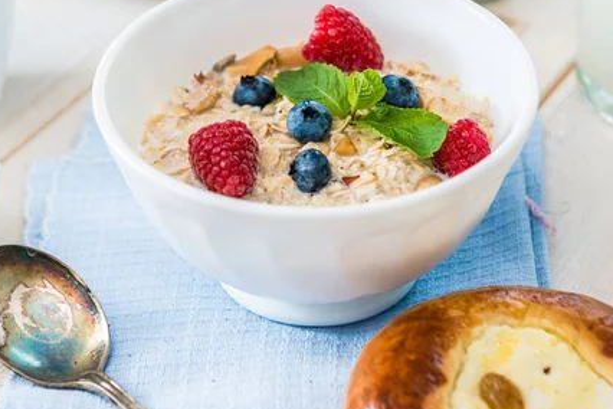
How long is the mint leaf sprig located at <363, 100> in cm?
5.9 centimetres

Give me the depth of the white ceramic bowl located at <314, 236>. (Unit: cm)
57.1 centimetres

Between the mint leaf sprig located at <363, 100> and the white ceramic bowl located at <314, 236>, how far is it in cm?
6.7 centimetres

